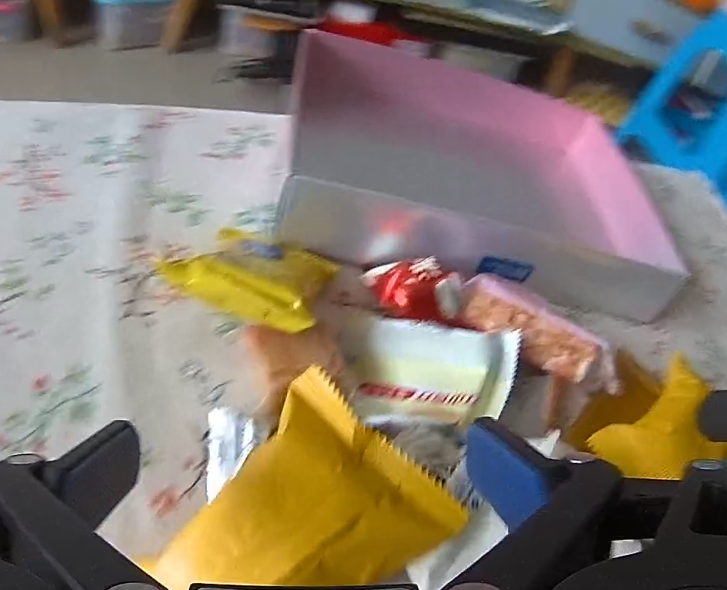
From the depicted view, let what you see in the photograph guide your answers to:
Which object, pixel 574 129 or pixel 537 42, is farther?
pixel 537 42

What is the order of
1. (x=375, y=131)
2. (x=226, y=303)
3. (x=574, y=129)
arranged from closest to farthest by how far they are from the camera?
1. (x=226, y=303)
2. (x=375, y=131)
3. (x=574, y=129)

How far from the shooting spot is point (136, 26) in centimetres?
97.2

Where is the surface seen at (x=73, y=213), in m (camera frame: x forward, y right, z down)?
(0.284, -0.155, -0.044)

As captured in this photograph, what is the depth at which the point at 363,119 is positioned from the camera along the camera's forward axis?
412 millimetres

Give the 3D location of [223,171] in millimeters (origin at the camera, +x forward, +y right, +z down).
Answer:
(339, -84, -75)

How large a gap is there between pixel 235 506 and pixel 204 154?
0.243m

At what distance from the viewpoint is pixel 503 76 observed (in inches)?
49.01

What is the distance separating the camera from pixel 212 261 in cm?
22.6

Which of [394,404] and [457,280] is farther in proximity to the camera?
[457,280]

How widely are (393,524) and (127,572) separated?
4.57 inches

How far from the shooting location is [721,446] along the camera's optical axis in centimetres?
24.5

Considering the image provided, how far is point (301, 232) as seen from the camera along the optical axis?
29.3 centimetres

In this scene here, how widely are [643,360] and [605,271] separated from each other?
0.066 m

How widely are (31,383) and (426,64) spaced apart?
357 mm

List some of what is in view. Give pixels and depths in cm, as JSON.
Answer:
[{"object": "red wrapper", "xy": [411, 287], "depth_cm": 26.2}, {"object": "small yellow bar", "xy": [251, 283], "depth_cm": 22.5}, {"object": "large yellow packet", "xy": [305, 521], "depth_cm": 16.0}]

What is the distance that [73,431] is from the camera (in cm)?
21.1

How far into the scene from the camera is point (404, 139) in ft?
1.356
